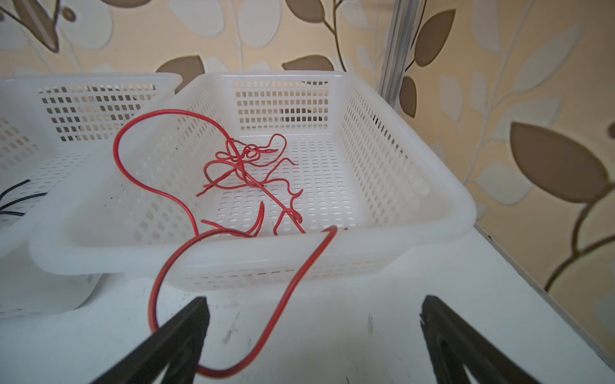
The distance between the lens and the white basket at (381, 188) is 241 mm.
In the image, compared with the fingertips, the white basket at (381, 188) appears higher.
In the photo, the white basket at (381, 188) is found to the right of the gripper.
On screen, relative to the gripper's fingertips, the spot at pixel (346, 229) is higher.
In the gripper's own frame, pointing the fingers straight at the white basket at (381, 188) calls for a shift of 77 mm right and 23 mm down.
